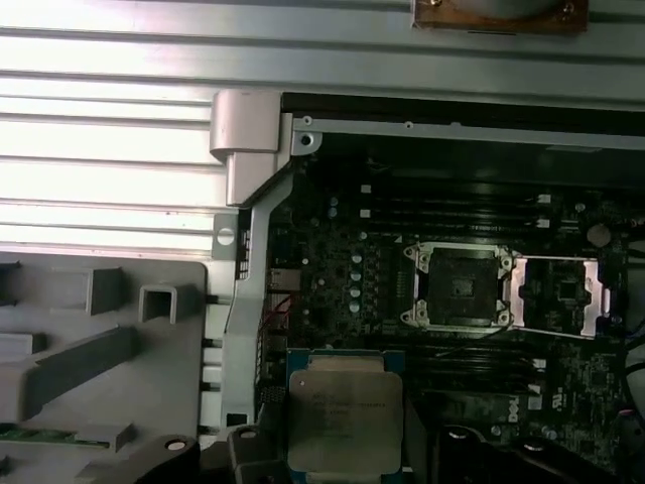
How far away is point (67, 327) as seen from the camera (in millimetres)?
359

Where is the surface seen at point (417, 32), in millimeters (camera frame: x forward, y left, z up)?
(368, -90, 198)

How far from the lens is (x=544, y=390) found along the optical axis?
1.114 ft

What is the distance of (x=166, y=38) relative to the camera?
371 mm

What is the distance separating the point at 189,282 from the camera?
0.36 meters

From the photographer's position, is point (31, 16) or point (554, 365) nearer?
point (554, 365)

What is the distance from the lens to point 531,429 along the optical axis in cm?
34.0

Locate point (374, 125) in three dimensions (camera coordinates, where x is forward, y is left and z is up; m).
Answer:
(0.195, -0.026, 0.059)

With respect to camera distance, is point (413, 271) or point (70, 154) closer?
point (413, 271)

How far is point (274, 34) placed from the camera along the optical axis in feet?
1.21

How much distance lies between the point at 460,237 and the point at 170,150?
0.27m

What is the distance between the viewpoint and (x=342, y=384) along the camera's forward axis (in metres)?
0.15

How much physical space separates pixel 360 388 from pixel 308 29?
337mm

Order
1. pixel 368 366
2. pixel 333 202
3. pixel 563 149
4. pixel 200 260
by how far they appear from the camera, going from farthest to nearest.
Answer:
pixel 200 260 > pixel 333 202 > pixel 563 149 > pixel 368 366

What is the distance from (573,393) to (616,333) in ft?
0.21

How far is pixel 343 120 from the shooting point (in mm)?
195

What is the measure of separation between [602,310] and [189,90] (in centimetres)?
38.8

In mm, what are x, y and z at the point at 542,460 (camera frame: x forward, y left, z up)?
(100, -56, -54)

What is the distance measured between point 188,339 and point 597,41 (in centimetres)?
46.3

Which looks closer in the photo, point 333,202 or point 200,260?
point 333,202

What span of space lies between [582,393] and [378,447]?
0.28m

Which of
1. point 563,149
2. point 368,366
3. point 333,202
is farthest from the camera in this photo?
point 333,202

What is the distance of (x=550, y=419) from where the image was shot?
340mm
